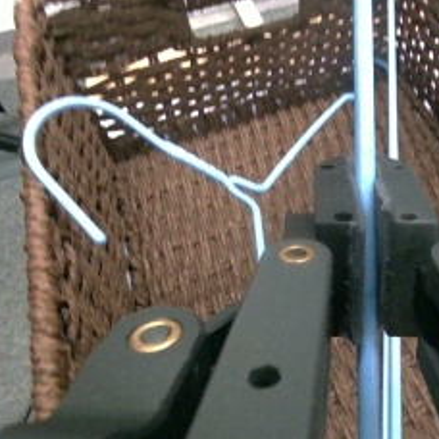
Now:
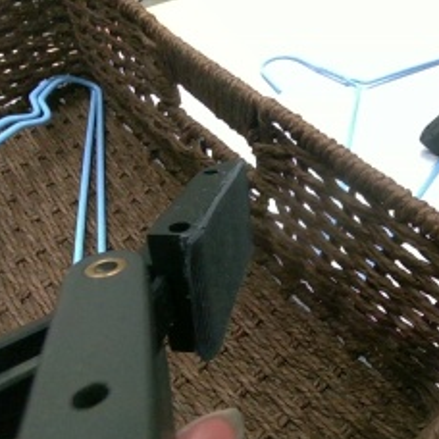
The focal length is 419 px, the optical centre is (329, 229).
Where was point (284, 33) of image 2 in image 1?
out of view
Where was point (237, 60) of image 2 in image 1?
out of view
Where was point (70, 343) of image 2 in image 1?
on the gripper
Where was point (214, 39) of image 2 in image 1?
out of view
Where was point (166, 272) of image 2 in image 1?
on the gripper
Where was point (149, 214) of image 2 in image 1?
out of view
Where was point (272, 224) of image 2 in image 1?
out of view
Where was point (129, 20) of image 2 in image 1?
out of view
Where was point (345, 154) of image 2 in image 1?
out of view
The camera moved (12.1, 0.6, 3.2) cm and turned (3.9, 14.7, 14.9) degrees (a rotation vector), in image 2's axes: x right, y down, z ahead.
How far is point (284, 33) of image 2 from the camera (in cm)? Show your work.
In image 1: out of view, so can't triangulate
Estimated depth ≈ 44.3 cm
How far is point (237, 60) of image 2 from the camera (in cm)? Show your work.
In image 1: out of view, so can't triangulate
Estimated depth ≈ 40.3 cm
